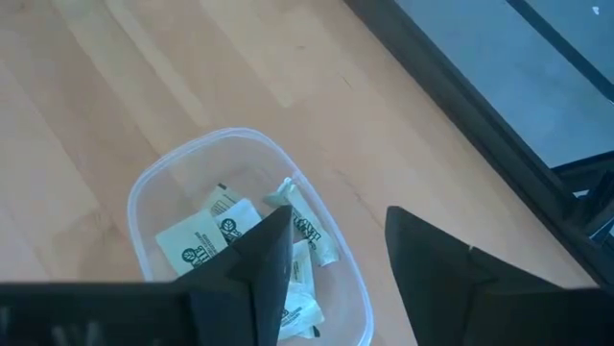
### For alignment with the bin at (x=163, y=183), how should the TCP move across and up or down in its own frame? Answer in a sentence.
The gripper should go 109 mm left and 26 mm down.

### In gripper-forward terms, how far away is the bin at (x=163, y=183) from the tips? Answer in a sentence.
It's 101 mm.

